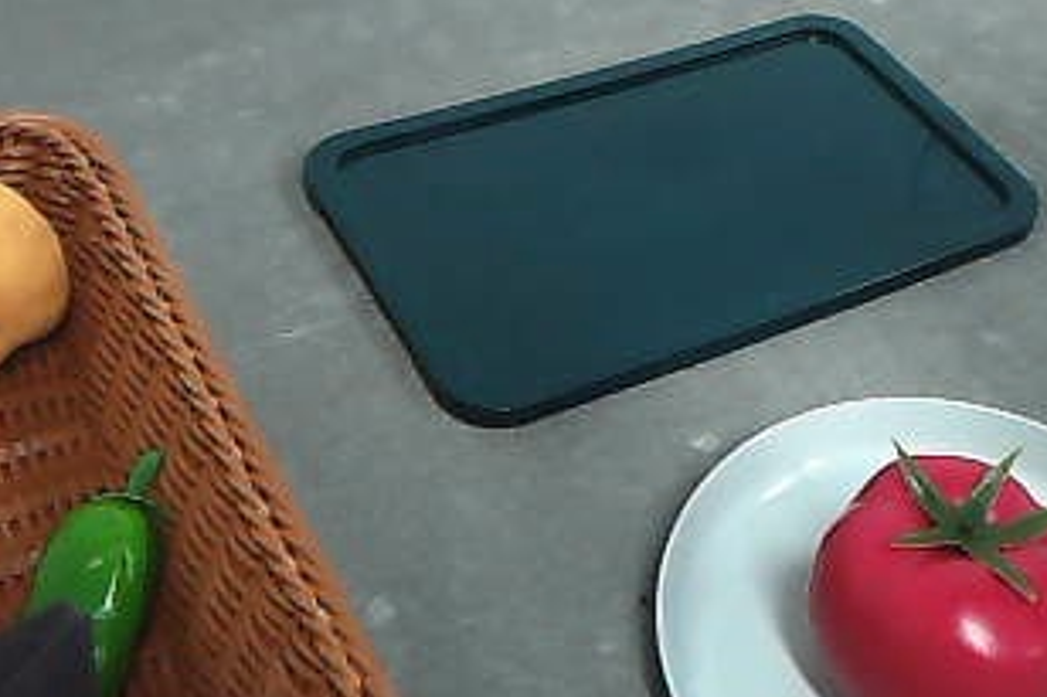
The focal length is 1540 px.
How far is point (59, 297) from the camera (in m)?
0.49
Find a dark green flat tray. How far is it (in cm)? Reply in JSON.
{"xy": [664, 209], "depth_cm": 61.0}
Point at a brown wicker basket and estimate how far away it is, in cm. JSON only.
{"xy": [290, 623], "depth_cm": 39.1}
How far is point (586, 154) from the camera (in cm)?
63.0
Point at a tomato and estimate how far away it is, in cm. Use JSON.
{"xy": [953, 610], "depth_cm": 41.1}
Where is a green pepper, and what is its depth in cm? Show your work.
Location: (96, 566)
Opposite edges: (36, 565), (154, 597)
Apparent span = sqrt((154 - 36)^2 + (597 - 565)^2) = 122 px
True span: about 3.2 cm
Distance from the camera = focal length * true span / apparent span = 1540 * 3.2 / 122 = 40.4 cm
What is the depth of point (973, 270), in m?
0.61
